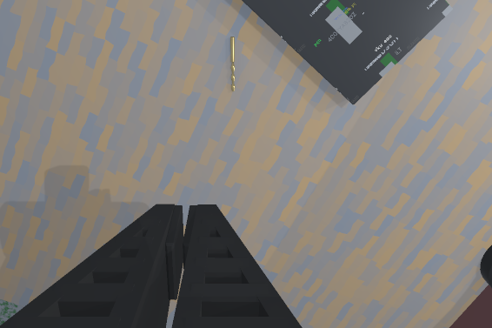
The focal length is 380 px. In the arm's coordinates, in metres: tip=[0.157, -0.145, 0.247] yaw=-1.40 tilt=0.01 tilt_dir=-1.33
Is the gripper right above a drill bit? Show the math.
Drill bit: at (232, 60)
Going straight down, the gripper lands at: (218, 39)
Error right in the picture ~ 0.014 m
Error up in the picture ~ -0.020 m
Picture right, in the arm's axes = (cos(yaw), sin(yaw)) = (cos(-1.40), sin(-1.40)) = (0.170, -0.985)
Picture up, in the arm's axes = (-sin(yaw), cos(yaw)) = (0.985, 0.170)
Move = error right * picture right + error up * picture up = 0.014 * (0.170, -0.985) + (-0.020) * (0.985, 0.170) = (-0.017, -0.017) m
Goal = tip + move = (0.157, -0.145) + (-0.017, -0.017) = (0.140, -0.162) m
Distance to move = sqrt((-0.017)**2 + (-0.017)**2) = 0.024 m
Lined up (within 0.02 m)? 0.024 >= 0.02, so no
